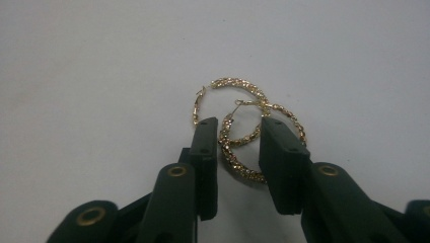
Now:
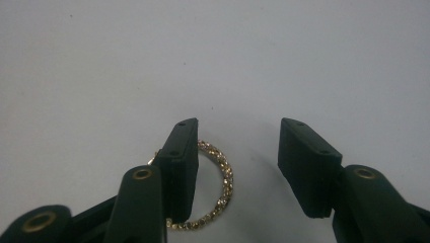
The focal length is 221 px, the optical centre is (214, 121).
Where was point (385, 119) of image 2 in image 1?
[412, 70]
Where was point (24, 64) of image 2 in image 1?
[83, 17]
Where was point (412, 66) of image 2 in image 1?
out of view
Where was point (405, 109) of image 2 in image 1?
out of view
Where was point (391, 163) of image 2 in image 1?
[417, 105]
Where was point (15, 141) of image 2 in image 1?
[83, 75]
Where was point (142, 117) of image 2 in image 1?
[189, 61]
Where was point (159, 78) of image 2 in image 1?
[202, 31]
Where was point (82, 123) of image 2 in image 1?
[137, 63]
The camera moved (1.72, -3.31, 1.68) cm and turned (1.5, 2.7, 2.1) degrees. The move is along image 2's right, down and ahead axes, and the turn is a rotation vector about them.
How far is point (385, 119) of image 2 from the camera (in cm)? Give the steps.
In image 1: (412, 70)
Lens distortion: small
Without the rotation = (412, 70) rotated by (-1.5, -2.7, -2.1) degrees = (391, 71)
Parallax in y = 71 − 119 = -48 px
Pixels from centre = 71 − 121 = -50 px
Depth = (focal length × move down − pixels from centre × move ahead) ÷ parallax = (221 × (-3.31) − (-50) × 1.68) ÷ (-48) = (-731.51 − (-84)) ÷ (-48) = -647.51 ÷ (-48) = 13.5 cm
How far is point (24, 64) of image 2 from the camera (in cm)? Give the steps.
In image 1: (83, 17)
Lens distortion: small
Without the rotation = (83, 17) rotated by (-1.5, -2.7, -2.1) degrees = (66, 26)
Parallax in x = 66 − 24 = 42 px
Pixels from centre = 66 − 214 = -148 px
Depth = (focal length × move right − pixels from centre × move ahead) ÷ parallax = (221 × 1.72 − (-148) × 1.68) ÷ 42 = (380.12 − (-248.64)) ÷ 42 = 628.76 ÷ 42 = 15.0 cm
